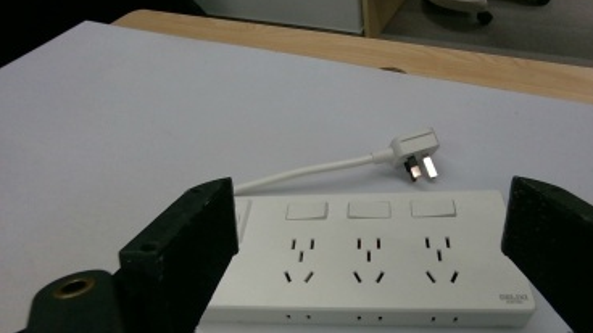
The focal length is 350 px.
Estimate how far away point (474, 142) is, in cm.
30.9
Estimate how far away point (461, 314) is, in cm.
19.9
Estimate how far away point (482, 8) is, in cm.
154.9
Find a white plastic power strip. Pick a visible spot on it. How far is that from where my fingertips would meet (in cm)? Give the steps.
Where the fingertips would meet: at (367, 192), depth ~ 11.2 cm
White plastic power strip: at (366, 258), depth ~ 22.3 cm
Forward = object depth - fingertip depth = 22.3 - 11.2 = 11.1 cm
Right of the fingertips ~ 0.8 cm
Down from the fingertips ~ 4.9 cm
Distance = sqrt(forward**2 + right**2 + down**2) = sqrt(11.1**2 + 0.8**2 + 4.9**2) = 12.2 cm
